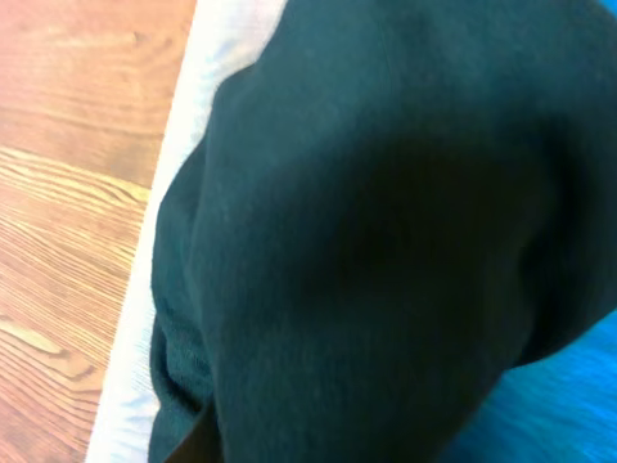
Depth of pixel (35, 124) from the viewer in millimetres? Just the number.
388

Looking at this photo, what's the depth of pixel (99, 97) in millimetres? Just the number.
355

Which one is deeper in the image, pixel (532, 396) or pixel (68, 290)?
pixel (68, 290)

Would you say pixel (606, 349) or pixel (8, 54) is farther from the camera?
pixel (8, 54)

